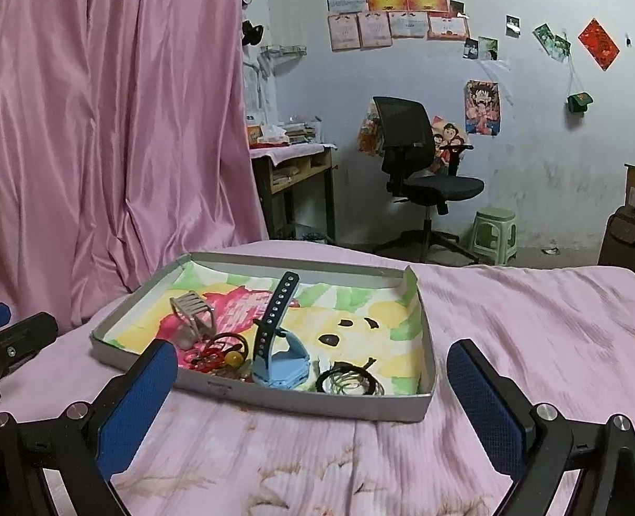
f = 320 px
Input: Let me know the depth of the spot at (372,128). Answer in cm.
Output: 196.8
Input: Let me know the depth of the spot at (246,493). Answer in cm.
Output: 17.7
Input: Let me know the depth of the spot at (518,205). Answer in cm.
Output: 187.5
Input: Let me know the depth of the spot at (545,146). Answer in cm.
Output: 167.8
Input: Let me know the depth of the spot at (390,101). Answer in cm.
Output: 168.1
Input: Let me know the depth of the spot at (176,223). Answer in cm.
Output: 87.8
